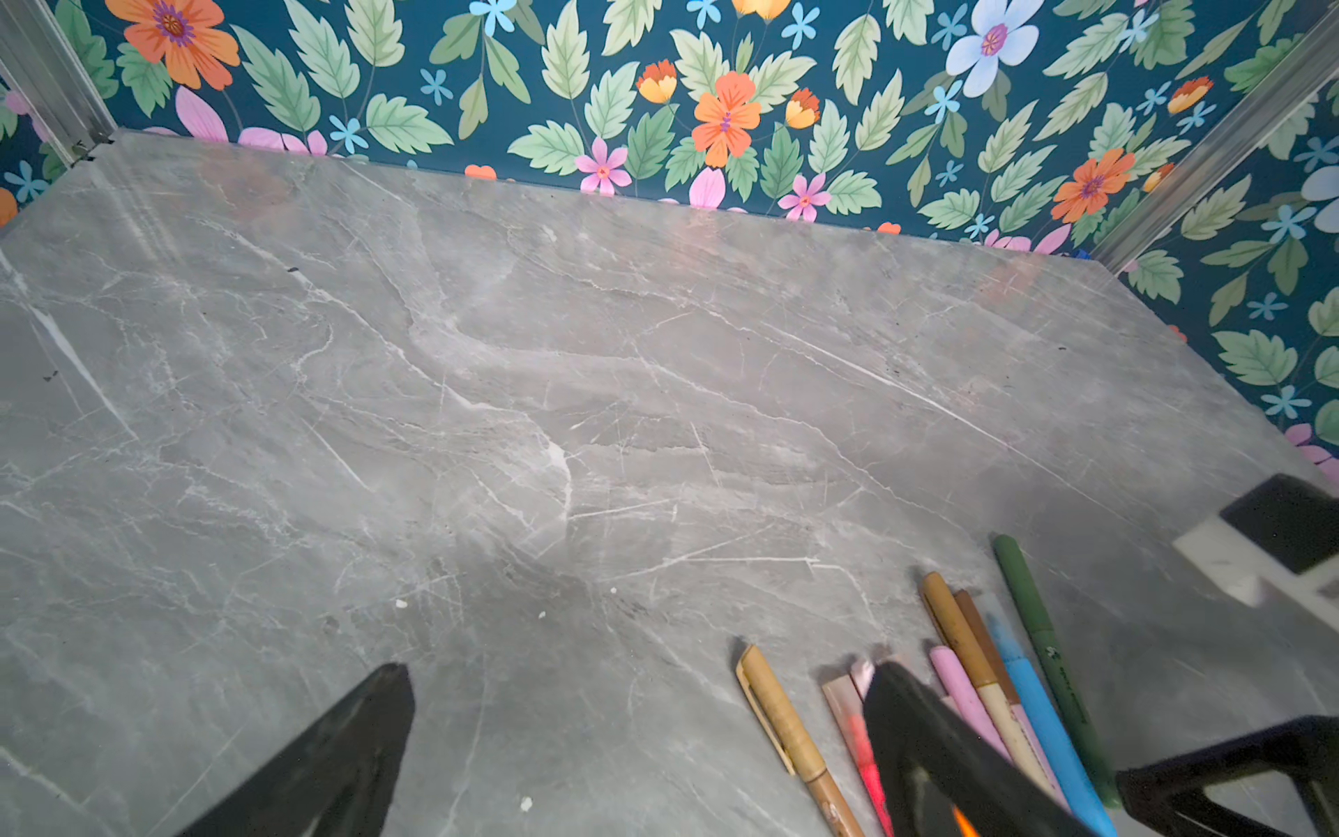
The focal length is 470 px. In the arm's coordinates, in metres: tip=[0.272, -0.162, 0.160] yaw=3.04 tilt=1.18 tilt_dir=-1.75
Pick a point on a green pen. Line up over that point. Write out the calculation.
Green pen: pixel (1011, 559)
Spot straight below the gripper: (573, 782)
Offset right in the image ≈ 0.280 m
Offset up in the image ≈ 0.112 m
Image right, in the arm's axes = (cos(yaw), sin(yaw)) = (cos(3.04), sin(3.04)) = (-0.995, 0.101)
Image up, in the arm's axes = (-sin(yaw), cos(yaw)) = (-0.101, -0.995)
Move = offset right · image right + offset up · image up = 0.280 · (-0.995, 0.101) + 0.112 · (-0.101, -0.995) = (-0.290, -0.083) m
Goal = tip + move = (0.272, -0.162) + (-0.290, -0.083) = (-0.018, -0.245) m
Length of the move = √((-0.290)² + (-0.083)²) = 0.302 m
Lined up already (within 0.02 m)? 0.302 ≥ 0.02, so no
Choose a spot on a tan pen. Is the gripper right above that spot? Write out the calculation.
Tan pen: pixel (769, 702)
Spot straight below the gripper: (573, 782)
Offset right in the image ≈ 0.092 m
Offset up in the image ≈ 0.030 m
Image right, in the arm's axes = (cos(yaw), sin(yaw)) = (cos(3.04), sin(3.04)) = (-0.995, 0.101)
Image up, in the arm's axes = (-sin(yaw), cos(yaw)) = (-0.101, -0.995)
Move = offset right · image right + offset up · image up = 0.092 · (-0.995, 0.101) + 0.030 · (-0.101, -0.995) = (-0.095, -0.021) m
Goal = tip + move = (0.272, -0.162) + (-0.095, -0.021) = (0.177, -0.183) m
Length of the move = √((-0.095)² + (-0.021)²) = 0.097 m
Lined up (within 0.02 m)? 0.097 ≥ 0.02, so no
